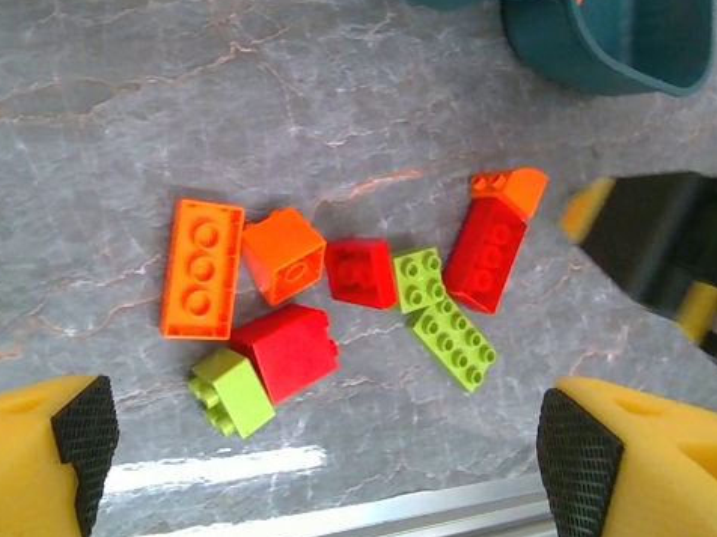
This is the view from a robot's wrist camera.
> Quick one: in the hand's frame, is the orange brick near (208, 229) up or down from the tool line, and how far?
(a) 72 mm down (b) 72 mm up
(a) 72 mm down
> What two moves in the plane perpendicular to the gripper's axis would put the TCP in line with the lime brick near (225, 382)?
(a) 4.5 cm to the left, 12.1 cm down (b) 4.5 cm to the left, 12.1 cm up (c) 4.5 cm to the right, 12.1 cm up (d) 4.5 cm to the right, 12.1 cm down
(a) 4.5 cm to the left, 12.1 cm down
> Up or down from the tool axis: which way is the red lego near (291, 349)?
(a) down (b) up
(a) down
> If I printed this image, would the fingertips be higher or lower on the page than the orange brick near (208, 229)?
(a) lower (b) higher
(a) lower
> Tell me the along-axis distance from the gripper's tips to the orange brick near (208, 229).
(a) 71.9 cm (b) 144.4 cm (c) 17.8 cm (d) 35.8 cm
(c) 17.8 cm
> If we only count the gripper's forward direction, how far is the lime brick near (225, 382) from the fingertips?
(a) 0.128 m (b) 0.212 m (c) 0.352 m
(a) 0.128 m
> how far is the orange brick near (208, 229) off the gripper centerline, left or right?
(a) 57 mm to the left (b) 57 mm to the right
(a) 57 mm to the left
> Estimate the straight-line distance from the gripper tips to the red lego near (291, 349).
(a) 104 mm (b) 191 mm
(b) 191 mm
